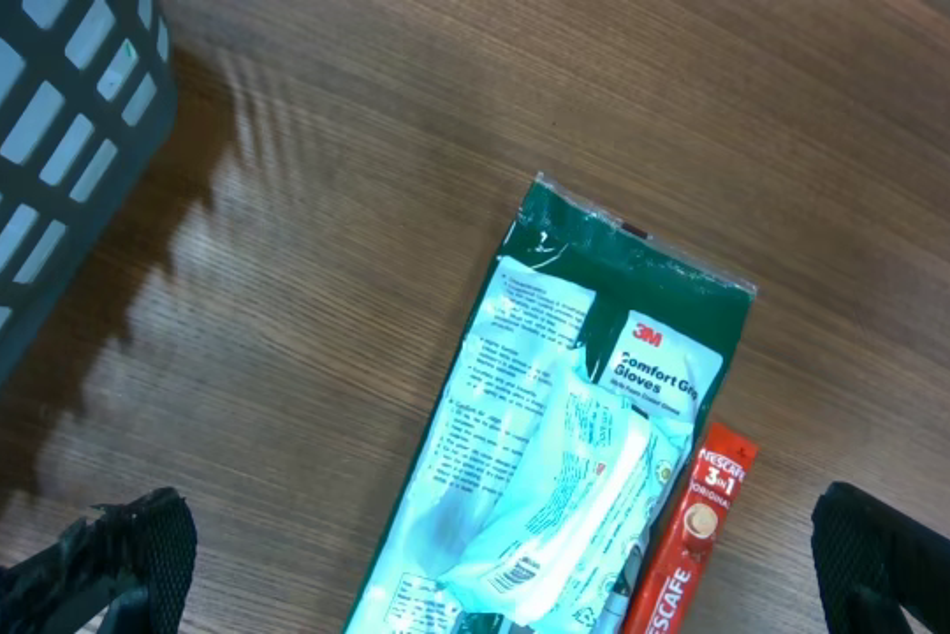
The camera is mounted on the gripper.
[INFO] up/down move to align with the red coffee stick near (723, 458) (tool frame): 12.8 cm down
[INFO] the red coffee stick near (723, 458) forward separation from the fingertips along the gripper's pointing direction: 16.8 cm
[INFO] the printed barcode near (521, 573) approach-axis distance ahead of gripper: 9.8 cm
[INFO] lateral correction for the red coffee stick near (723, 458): Right
